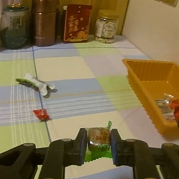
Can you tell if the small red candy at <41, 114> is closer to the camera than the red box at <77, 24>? yes
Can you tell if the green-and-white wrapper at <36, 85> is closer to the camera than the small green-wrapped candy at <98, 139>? no
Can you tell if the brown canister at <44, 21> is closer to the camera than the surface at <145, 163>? no
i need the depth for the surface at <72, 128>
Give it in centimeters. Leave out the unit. 36.3
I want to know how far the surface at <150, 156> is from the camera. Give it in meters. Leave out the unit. 0.080
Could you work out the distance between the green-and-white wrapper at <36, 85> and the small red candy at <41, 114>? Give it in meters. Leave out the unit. 0.106
